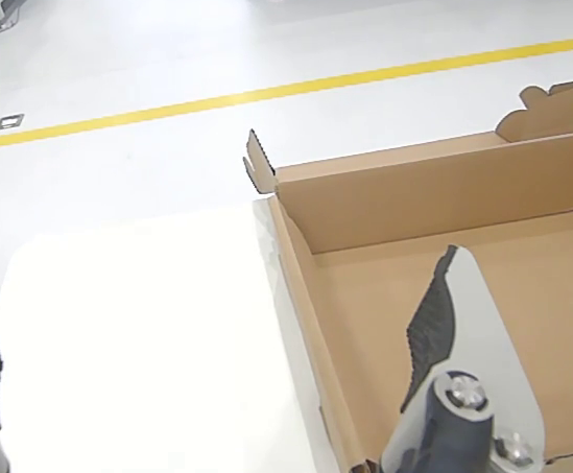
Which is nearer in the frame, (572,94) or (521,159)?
(521,159)

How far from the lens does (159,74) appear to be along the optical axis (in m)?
2.306

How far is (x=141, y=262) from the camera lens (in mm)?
422

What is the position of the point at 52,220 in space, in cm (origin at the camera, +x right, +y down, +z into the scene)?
(-77.1, -5.1, 155.9)

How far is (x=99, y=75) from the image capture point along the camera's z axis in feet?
7.664

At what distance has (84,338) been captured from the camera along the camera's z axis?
1.195 feet

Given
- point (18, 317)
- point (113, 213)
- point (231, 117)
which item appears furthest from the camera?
point (231, 117)

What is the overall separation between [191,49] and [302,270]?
7.924ft

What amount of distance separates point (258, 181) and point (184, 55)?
2239 millimetres

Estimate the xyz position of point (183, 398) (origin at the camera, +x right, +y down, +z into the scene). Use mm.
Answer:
(-69, 109, 332)

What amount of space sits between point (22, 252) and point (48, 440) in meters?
0.208

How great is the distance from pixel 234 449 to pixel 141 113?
193.4 centimetres

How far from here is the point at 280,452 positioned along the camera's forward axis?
0.308 metres

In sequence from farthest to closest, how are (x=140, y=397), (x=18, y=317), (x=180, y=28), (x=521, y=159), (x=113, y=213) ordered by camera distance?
(x=180, y=28), (x=113, y=213), (x=521, y=159), (x=18, y=317), (x=140, y=397)

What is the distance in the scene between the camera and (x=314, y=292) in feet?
1.105

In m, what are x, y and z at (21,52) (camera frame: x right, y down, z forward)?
(-1.533, -1.084, 2.661)

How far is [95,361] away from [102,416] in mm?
46

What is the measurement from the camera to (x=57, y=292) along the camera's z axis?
0.400m

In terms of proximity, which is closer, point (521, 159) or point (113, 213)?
point (521, 159)

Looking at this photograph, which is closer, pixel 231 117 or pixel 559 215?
pixel 559 215

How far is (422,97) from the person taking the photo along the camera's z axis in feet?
6.560

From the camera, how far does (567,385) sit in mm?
330

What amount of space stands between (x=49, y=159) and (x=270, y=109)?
2.952ft
